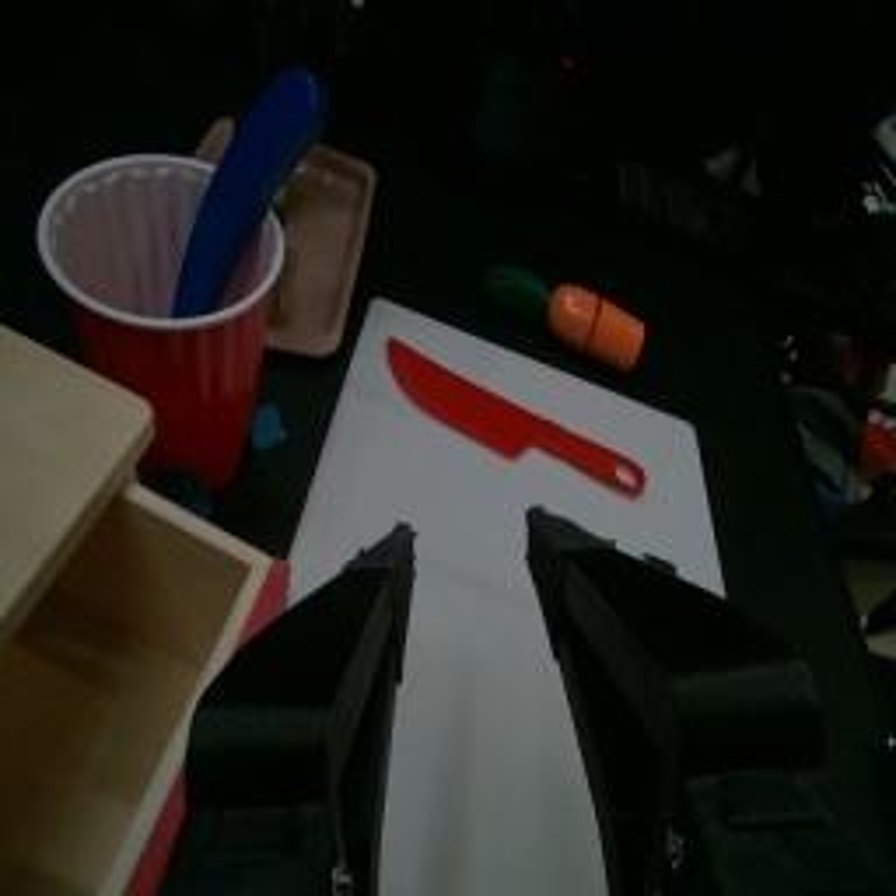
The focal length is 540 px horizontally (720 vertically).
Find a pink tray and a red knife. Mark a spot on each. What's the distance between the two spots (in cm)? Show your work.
Pink tray: at (323, 208), depth ≈ 47.1 cm
Red knife: at (491, 421), depth ≈ 38.6 cm
Offset across the image ≈ 20.1 cm
Depth offset = 47.1 - 38.6 = 8.5 cm
Straight-line distance = sqrt(offset across the image^2 + depth offset^2) = sqrt(20.1^2 + 8.5^2) = 21.8 cm
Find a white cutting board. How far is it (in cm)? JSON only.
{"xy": [491, 796], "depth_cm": 26.1}
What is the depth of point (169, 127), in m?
0.479
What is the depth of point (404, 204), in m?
0.510
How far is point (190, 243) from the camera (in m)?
0.269
